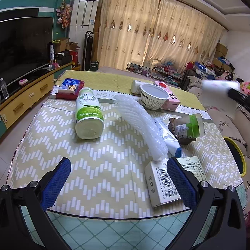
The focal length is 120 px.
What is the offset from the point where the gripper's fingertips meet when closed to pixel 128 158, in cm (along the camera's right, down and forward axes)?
(1.5, 2.3, 7.4)

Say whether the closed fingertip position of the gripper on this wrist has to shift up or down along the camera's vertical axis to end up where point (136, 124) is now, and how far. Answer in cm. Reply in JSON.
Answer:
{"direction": "up", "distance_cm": 3.8}

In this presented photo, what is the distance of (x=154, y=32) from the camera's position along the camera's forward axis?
6.629ft

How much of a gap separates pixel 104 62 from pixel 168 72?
1.522 metres

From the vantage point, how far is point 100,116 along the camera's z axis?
0.195 m

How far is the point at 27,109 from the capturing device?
113.6 cm

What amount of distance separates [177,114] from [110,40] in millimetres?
2704

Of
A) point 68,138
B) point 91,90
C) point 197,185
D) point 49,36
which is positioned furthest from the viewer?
point 49,36

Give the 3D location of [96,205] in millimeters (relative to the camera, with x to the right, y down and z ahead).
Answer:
(-38, 114, 135)

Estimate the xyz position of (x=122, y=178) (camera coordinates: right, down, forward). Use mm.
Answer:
(-3, 85, 176)

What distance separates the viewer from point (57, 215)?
0.107 meters

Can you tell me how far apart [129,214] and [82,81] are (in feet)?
1.308

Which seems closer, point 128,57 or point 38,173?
point 38,173

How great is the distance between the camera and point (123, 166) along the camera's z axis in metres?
0.191

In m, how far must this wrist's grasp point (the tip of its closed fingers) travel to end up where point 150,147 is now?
0.072

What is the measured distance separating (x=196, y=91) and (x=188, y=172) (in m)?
2.057

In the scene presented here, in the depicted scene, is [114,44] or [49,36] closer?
[49,36]

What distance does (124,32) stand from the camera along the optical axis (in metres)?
2.074

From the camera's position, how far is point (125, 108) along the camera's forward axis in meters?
0.213

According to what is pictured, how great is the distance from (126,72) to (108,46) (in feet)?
2.776

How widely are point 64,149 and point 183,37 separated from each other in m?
3.046

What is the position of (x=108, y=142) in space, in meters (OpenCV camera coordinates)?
(-0.030, 0.033, 0.222)

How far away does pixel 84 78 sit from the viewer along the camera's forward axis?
383 millimetres

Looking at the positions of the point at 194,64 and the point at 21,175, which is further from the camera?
the point at 194,64

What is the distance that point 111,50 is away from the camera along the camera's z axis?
2.377 metres

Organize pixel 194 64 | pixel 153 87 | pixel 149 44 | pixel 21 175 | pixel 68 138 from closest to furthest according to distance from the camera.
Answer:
pixel 21 175
pixel 68 138
pixel 153 87
pixel 194 64
pixel 149 44

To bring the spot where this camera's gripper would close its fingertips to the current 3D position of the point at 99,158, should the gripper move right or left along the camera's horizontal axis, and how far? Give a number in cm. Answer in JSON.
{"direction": "left", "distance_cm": 3.5}
